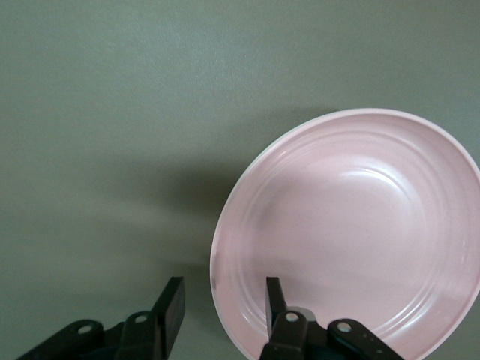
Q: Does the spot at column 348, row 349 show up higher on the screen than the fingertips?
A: No.
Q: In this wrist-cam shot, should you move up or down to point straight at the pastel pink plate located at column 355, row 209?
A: For the jaws to point directly at the pastel pink plate, the camera frame direction is up.
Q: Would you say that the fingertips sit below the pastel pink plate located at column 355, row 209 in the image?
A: Yes.
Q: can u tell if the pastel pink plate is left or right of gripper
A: The lateral correction needed for the pastel pink plate is to the right.
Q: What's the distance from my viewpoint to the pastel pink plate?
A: The range from the camera to the pastel pink plate is 8.3 inches.
